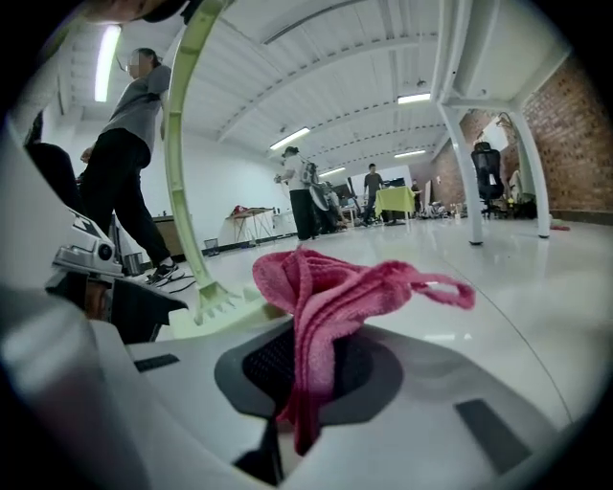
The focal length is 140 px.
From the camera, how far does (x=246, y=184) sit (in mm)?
3518

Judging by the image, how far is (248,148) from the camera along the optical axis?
11.637 ft

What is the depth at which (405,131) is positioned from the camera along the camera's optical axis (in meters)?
3.271

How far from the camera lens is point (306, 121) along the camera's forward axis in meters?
2.919

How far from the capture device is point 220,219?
9.544ft

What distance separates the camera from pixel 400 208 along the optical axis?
7.802ft

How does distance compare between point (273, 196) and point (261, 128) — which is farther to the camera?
point (273, 196)

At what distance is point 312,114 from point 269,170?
2.169 metres

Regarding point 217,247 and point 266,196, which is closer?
point 217,247

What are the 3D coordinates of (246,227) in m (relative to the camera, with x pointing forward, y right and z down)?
(3.453, -1.615, -0.459)

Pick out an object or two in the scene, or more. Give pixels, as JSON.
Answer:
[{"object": "handle", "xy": [176, 144]}, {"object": "pink cloth", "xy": [321, 287]}]

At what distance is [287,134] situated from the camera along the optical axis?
3360mm

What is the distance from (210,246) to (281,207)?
289.1 centimetres

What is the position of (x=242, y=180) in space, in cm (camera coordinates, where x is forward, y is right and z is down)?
(342.3, -179.1, -171.9)

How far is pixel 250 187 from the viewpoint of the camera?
3.623 m

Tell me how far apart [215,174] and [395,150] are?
6138 millimetres

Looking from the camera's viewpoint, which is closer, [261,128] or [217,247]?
[217,247]

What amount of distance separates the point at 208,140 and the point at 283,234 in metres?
3.326
